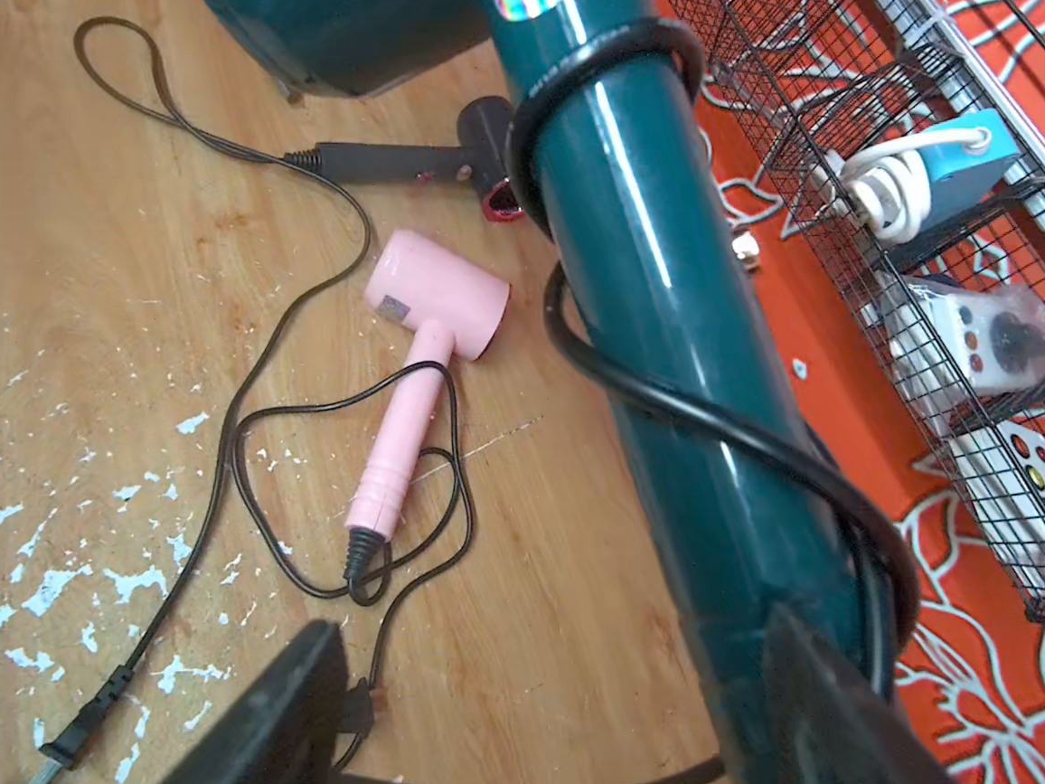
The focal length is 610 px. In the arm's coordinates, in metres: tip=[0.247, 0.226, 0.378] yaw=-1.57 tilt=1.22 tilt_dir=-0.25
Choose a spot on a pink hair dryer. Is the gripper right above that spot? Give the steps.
Pink hair dryer: at (439, 296)
Spot straight below the gripper: (188, 771)
Offset right in the image: about 0.075 m
Offset up in the image: about 0.301 m
Image right, in the arm's axes = (cos(yaw), sin(yaw)) = (cos(-1.57), sin(-1.57)) = (0.001, -1.000)
Image up, in the arm's axes = (-sin(yaw), cos(yaw)) = (1.000, 0.001)
Move = offset right * image right + offset up * image up = 0.075 * (0.001, -1.000) + 0.301 * (1.000, 0.001) = (0.301, -0.075) m
Target = tip + move = (0.247, 0.226) + (0.301, -0.075) = (0.548, 0.151) m
Length of the move = sqrt(0.301^2 + (-0.075)^2) = 0.310 m
Lined up (within 0.02 m)? 0.310 >= 0.02, so no
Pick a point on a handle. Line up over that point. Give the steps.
Handle: at (385, 480)
Spot straight below the gripper: (188, 771)
Offset right in the image: about 0.066 m
Offset up in the image: about 0.157 m
Image right, in the arm's axes = (cos(yaw), sin(yaw)) = (cos(-1.57), sin(-1.57)) = (0.001, -1.000)
Image up, in the arm's axes = (-sin(yaw), cos(yaw)) = (1.000, 0.001)
Move = offset right * image right + offset up * image up = 0.066 * (0.001, -1.000) + 0.157 * (1.000, 0.001) = (0.157, -0.066) m
Target = tip + move = (0.247, 0.226) + (0.157, -0.066) = (0.404, 0.160) m
Length of the move = sqrt(0.157^2 + (-0.066)^2) = 0.170 m
Lined up before the move (within 0.02 m)? 0.170 >= 0.02, so no
